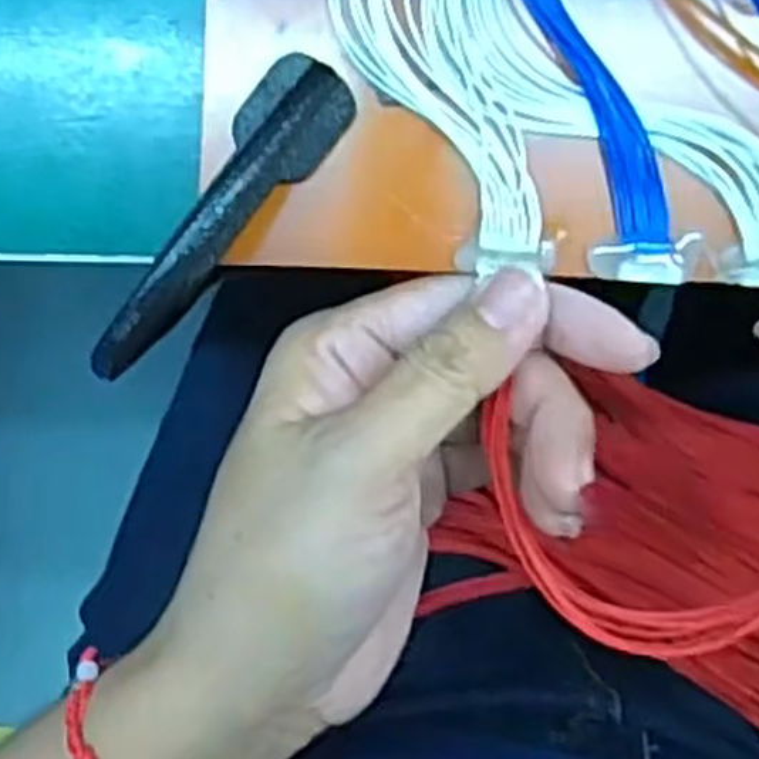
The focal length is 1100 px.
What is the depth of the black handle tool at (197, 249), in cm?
27.5
